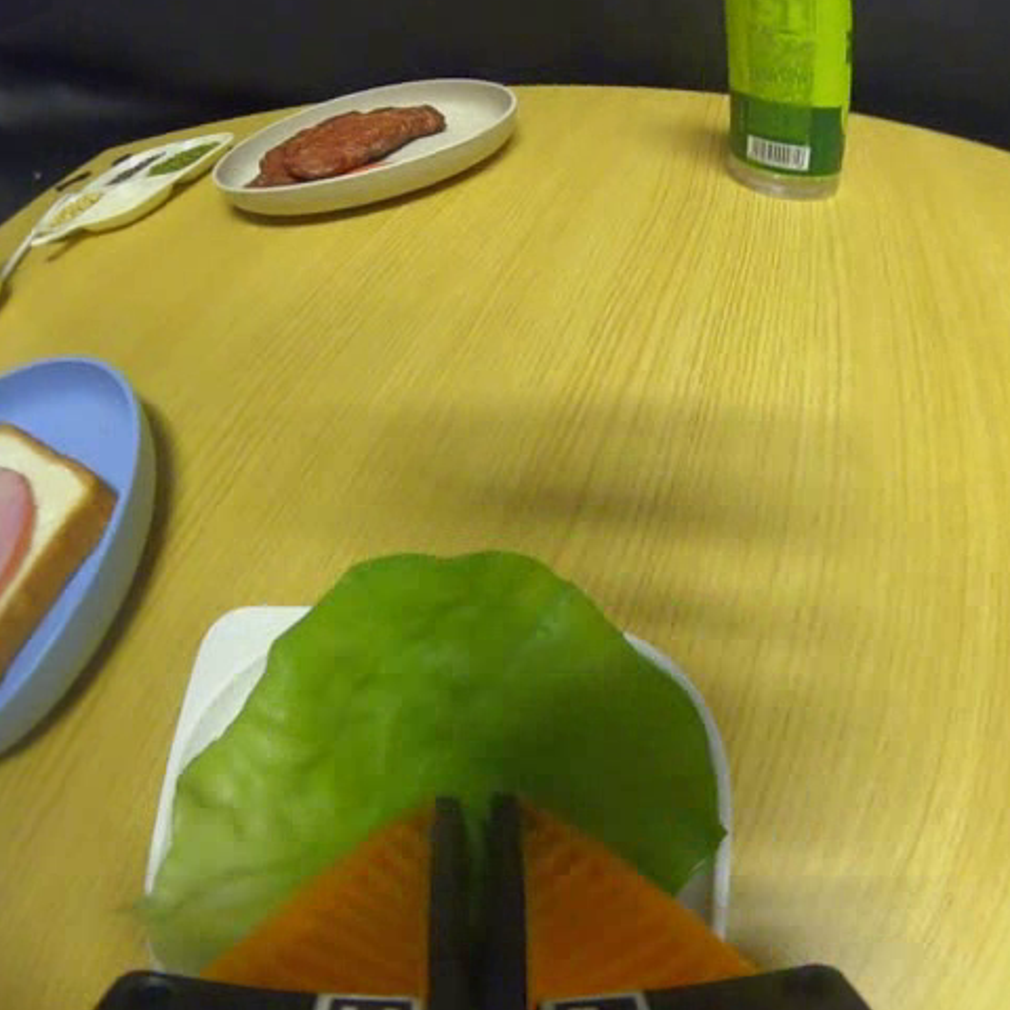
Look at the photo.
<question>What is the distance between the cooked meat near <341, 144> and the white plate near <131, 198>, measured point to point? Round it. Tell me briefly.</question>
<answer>Somewhere around 19 centimeters.</answer>
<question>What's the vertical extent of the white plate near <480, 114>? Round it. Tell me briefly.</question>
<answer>It's 3 centimeters tall.</answer>
